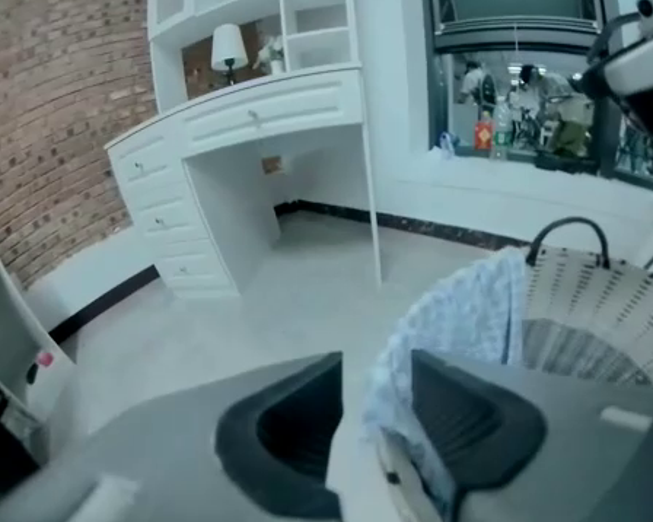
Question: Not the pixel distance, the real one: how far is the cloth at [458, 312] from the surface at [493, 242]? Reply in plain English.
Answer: About 86.3 cm apart.

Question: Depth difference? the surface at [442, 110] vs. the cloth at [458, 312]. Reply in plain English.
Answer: Looks like 74.5 cm.

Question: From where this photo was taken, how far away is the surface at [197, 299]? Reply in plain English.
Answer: Roughly 95.6 cm from the viewpoint.

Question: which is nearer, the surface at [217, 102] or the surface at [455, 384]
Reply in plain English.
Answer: Closer: the surface at [455, 384]

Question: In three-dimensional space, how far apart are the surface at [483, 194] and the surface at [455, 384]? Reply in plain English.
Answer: I'd say 96.9 cm.

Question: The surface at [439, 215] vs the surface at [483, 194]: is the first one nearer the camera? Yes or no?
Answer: no

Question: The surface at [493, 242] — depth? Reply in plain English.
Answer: Maybe 81.6 cm.

